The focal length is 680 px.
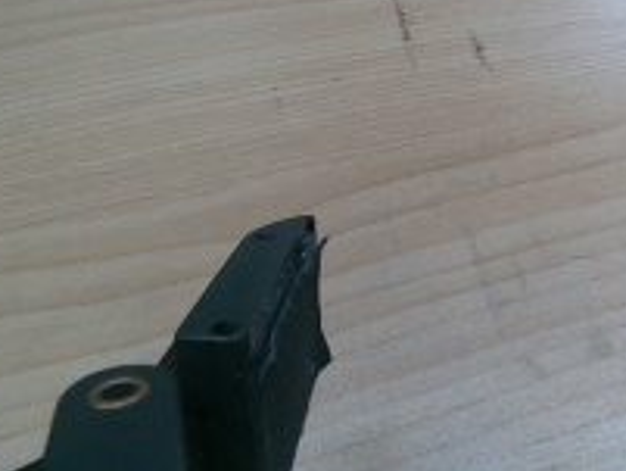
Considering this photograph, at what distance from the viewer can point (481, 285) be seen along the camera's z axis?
16.1 centimetres

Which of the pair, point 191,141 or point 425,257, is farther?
point 191,141

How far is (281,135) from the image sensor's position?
197 millimetres

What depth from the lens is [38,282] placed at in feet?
0.60

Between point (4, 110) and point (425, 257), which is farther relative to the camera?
point (4, 110)

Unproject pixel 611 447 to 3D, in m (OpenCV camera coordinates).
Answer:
(0.063, 0.045, 0.135)

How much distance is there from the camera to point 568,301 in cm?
15.4

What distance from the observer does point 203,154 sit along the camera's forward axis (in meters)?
0.20

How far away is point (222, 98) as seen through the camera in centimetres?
20.9

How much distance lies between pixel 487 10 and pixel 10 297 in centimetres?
16.1

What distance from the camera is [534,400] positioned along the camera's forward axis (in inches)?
5.64

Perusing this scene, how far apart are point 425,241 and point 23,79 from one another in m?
0.14

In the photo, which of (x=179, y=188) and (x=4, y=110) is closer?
(x=179, y=188)

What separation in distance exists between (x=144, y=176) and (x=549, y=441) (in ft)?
0.42

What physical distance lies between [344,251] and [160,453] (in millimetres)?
114

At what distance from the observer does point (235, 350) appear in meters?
0.07

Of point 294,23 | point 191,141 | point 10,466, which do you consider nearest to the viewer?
point 10,466

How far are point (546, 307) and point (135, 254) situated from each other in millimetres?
105

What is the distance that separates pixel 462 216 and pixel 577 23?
8.4 centimetres

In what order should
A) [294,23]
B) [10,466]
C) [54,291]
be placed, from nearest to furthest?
[10,466] → [54,291] → [294,23]

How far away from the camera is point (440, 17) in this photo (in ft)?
0.70

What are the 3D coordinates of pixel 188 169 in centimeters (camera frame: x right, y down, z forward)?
(-3.4, -1.8, 19.5)

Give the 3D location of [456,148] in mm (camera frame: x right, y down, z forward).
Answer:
(40, -24, 185)
